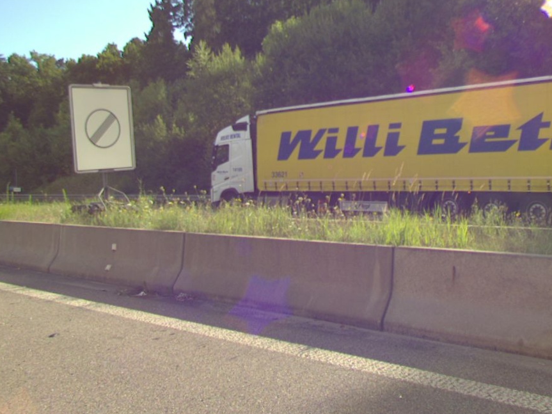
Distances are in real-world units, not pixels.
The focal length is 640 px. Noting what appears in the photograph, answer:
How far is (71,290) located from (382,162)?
40.7ft

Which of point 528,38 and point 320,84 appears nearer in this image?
point 528,38

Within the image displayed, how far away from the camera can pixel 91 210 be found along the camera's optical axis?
40.9 metres

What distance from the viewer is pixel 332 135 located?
2131 cm

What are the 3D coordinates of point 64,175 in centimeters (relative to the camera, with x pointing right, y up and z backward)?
(-2050, 305, -6284)

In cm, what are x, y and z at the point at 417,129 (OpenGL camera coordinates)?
(430, 228, -1905)

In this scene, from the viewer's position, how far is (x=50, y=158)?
201 feet

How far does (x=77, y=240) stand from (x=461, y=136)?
11361 millimetres

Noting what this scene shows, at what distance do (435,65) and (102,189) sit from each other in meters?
30.5

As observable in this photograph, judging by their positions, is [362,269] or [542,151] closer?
[362,269]

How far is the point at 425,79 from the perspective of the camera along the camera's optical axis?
96.7 feet

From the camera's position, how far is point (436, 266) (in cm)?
629

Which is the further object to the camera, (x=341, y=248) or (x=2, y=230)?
(x=2, y=230)

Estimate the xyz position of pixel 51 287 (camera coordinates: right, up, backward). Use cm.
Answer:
(-338, -117, -984)

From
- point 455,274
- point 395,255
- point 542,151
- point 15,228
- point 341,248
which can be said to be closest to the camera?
point 455,274

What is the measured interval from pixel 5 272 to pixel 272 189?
12.6 metres

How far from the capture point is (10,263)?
484 inches

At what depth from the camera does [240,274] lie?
8.22 metres

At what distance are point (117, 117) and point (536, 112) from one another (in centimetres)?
1083

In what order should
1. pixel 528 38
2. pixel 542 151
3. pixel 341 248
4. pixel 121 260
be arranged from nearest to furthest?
1. pixel 341 248
2. pixel 121 260
3. pixel 542 151
4. pixel 528 38

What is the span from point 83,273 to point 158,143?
3285cm

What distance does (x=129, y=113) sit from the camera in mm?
12700

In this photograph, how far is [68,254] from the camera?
11.2 meters
